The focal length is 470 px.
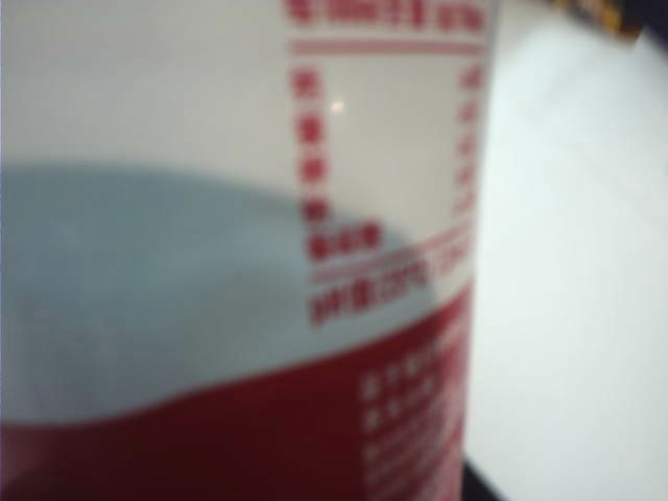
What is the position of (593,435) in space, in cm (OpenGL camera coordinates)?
(11.0, -8.1, -20.9)

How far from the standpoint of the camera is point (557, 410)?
8.28 inches

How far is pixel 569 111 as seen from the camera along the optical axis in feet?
1.047

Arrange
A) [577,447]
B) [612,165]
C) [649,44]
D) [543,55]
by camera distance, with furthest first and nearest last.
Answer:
[649,44] > [543,55] > [612,165] > [577,447]

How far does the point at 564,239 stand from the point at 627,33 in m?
0.249

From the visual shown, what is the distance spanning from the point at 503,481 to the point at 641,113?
11.26 inches

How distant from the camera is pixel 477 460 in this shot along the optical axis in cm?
19.0

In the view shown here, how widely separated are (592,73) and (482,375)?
0.855ft

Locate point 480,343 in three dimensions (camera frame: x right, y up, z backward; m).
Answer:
(0.063, -0.042, -0.217)

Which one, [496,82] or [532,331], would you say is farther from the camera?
[496,82]

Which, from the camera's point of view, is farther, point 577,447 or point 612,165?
point 612,165

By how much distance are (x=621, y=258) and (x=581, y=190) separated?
4.6cm

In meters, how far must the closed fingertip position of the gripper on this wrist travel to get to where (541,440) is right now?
0.147

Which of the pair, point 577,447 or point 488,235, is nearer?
point 577,447

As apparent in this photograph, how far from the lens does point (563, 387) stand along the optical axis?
0.216 metres

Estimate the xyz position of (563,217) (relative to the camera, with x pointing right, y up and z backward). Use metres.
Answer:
(0.125, 0.019, -0.270)

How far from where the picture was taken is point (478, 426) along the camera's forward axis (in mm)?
197

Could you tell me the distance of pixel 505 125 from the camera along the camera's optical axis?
0.971 feet

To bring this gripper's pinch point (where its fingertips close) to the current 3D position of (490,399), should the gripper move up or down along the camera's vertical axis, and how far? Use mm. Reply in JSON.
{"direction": "down", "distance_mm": 26}

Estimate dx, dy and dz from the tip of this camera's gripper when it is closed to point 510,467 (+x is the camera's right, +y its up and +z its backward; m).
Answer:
(0.077, -0.049, -0.097)

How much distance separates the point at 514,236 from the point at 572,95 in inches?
5.58

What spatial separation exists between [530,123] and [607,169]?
2.22 inches

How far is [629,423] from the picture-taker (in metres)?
0.216

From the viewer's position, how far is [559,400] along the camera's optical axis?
0.699 ft

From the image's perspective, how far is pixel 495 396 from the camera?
206mm

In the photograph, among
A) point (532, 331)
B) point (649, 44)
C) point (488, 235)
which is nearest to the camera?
point (532, 331)
